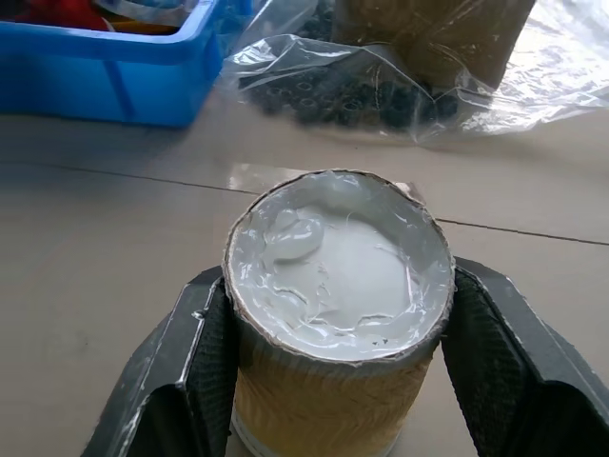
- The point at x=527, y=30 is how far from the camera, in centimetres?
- That's 28.7 centimetres.
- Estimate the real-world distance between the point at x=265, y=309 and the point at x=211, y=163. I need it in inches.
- That's roughly 6.8 inches.
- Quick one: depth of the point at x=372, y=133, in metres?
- Somewhere near 0.258 metres.
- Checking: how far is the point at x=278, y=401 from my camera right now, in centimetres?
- It's 8.5 centimetres away.
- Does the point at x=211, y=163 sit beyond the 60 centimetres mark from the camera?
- No.
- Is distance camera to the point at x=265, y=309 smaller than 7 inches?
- Yes.
